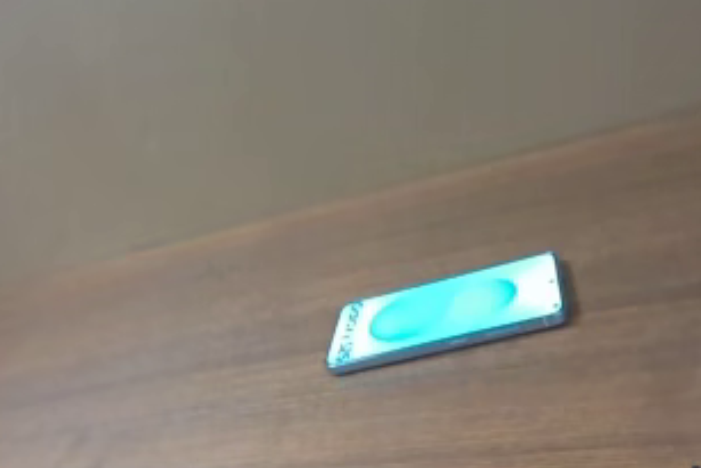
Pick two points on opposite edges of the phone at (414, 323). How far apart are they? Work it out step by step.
Physical span ≈ 14.6 cm
Endpoints: (328, 345), (561, 287)
Span in the image = √((561 − 328)² + (345 − 287)²) = 240 px
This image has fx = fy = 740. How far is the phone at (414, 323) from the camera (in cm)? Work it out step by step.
Depth = focal length × physical span / span in the image = 740 × 14.6 / 240 = 45.0 cm
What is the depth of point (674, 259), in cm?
41.5
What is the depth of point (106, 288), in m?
0.73
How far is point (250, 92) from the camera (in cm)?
65.4
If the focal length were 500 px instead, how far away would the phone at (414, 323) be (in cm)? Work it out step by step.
Depth = focal length × physical span / span in the image = 500 × 14.6 / 240 = 30.4 cm
